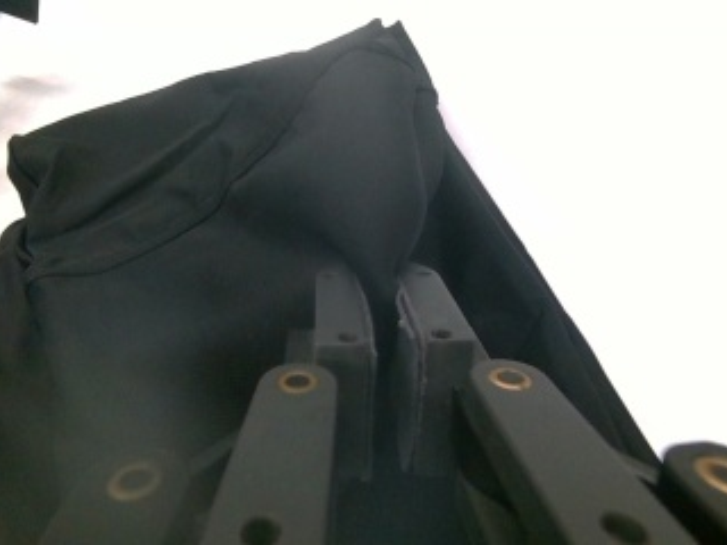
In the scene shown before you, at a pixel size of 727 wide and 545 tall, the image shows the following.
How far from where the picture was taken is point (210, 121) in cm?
19.4

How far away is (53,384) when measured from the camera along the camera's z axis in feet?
0.52

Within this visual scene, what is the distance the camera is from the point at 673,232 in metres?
0.16

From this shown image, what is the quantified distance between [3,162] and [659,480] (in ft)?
1.05

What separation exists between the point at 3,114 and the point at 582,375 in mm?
338

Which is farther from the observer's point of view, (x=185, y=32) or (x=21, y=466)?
(x=185, y=32)

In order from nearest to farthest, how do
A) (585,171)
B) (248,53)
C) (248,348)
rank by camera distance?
(248,348) < (585,171) < (248,53)

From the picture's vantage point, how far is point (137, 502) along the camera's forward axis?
0.05 m

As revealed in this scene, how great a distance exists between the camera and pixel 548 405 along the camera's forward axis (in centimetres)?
6.6

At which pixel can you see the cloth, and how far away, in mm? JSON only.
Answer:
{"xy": [164, 282], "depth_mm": 166}

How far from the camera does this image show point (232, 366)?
0.14 meters

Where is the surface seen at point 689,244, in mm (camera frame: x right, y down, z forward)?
(101, -9, 161)

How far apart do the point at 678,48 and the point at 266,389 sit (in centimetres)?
21.6

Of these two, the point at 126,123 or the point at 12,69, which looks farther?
the point at 12,69

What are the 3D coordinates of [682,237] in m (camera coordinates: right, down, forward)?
(0.100, -0.011, 0.162)

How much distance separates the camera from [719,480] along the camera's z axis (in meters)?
0.06

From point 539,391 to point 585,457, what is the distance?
0.043 ft

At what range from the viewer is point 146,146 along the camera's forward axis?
0.20 meters
